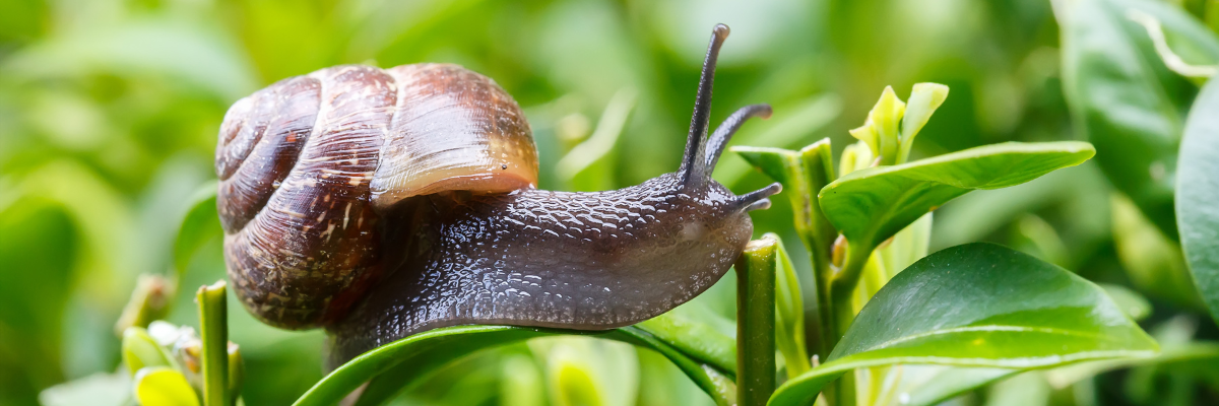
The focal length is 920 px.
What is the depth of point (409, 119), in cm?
6.5
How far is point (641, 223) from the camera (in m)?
0.065
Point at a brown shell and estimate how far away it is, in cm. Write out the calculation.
Location: (349, 176)
Opposite edges: (226, 252), (499, 88)
Apparent span = sqrt((499 - 226)^2 + (252 - 88)^2) = 318 px
True span: about 2.2 cm
Depth = focal length * true span / apparent span = 920 * 2.2 / 318 = 6.4 cm
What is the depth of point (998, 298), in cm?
4.5
